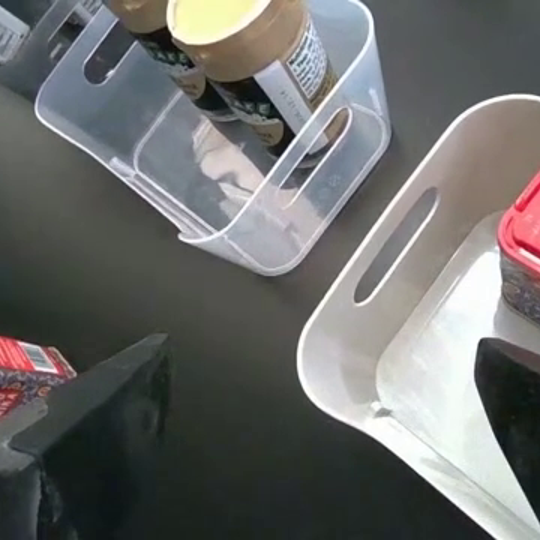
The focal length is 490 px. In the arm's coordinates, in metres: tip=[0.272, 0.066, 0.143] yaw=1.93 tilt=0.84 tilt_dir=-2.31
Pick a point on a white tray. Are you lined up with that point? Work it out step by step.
White tray: pixel (398, 257)
Spot straight below the gripper: (443, 412)
Gap right in the image ≈ -0.003 m
Gap up in the image ≈ 0.060 m
Image right, in the arm's axes = (cos(yaw), sin(yaw)) = (cos(1.93), sin(1.93)) = (-0.352, 0.936)
Image up, in the arm's axes = (-sin(yaw), cos(yaw)) = (-0.936, -0.352)
Move = gap right × image right + gap up × image up = -0.003 × (-0.352, 0.936) + 0.060 × (-0.936, -0.352) = (-0.055, -0.024) m
New position = tip + move = (0.272, 0.066) + (-0.055, -0.024) = (0.217, 0.042) m
Distance to move = √((-0.055)² + (-0.024)²) = 0.060 m
Lined up (within 0.02 m)? 0.060 ≥ 0.02, so no
